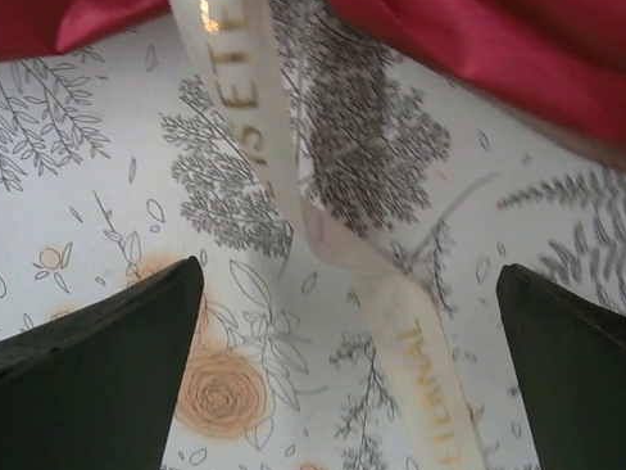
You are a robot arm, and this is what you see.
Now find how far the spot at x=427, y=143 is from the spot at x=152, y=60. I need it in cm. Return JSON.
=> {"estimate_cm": 8.9}
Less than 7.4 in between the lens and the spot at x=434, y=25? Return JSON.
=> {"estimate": true}
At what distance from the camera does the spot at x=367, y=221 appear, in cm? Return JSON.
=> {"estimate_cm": 16.7}
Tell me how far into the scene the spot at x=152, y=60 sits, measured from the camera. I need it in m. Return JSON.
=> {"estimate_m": 0.157}
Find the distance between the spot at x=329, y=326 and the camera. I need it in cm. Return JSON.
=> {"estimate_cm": 18.2}
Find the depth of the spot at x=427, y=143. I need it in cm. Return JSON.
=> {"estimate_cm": 15.6}
